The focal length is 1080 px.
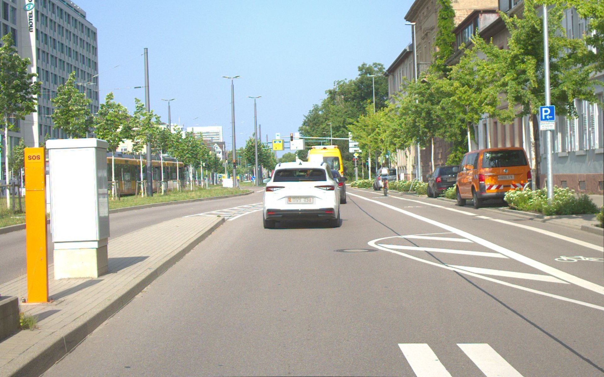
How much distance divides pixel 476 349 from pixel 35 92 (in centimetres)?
2909

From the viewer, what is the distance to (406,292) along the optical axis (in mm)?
13278

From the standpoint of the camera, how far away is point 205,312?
11598 mm

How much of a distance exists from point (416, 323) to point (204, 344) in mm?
2376

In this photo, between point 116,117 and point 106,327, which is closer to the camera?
point 106,327

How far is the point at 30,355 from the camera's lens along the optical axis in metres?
8.07

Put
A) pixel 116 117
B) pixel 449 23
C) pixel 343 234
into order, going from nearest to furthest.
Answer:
1. pixel 343 234
2. pixel 116 117
3. pixel 449 23

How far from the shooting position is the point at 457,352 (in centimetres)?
907

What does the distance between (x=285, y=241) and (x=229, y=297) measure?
9.67 m

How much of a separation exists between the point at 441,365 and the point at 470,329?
6.52ft

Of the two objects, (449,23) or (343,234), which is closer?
(343,234)

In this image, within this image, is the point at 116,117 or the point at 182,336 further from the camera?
the point at 116,117

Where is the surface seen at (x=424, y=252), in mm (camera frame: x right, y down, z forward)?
(2189, 1194, 18972)

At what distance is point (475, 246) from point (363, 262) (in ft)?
12.1

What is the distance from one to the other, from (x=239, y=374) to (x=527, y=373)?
7.20 ft

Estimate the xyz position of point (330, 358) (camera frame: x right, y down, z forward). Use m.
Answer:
(0.25, 1.41, 8.77)

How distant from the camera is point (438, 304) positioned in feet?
40.1

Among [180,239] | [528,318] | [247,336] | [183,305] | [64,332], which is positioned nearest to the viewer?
[64,332]

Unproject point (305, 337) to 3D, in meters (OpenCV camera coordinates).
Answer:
(0.05, 1.41, 9.99)

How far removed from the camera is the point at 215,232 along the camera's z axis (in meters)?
23.5

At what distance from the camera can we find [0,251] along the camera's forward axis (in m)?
8.79

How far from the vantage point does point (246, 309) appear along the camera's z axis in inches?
465

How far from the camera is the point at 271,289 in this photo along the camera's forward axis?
45.2ft
